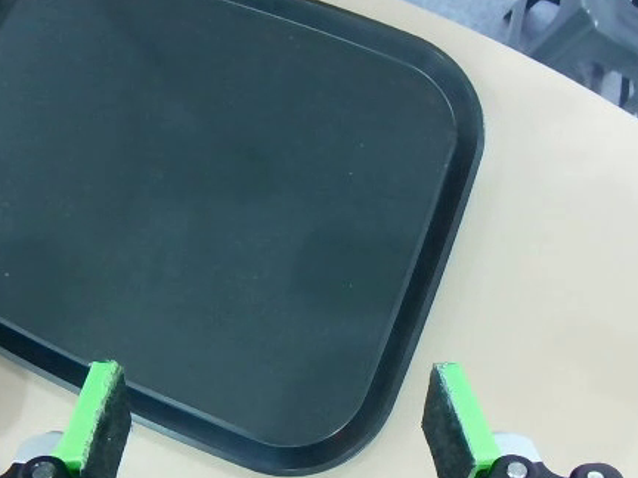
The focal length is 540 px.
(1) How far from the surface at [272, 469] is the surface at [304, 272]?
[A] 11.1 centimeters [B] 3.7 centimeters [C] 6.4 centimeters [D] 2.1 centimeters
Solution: [A]
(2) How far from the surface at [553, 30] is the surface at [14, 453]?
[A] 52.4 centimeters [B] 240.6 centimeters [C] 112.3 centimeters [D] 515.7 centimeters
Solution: [C]
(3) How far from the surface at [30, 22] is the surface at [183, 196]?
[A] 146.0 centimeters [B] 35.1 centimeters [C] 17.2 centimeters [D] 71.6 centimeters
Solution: [C]
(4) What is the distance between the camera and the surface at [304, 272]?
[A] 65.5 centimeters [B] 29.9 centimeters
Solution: [B]
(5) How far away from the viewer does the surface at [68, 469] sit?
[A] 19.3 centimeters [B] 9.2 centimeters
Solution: [B]
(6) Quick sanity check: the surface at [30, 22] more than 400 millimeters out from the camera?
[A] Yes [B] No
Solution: [B]
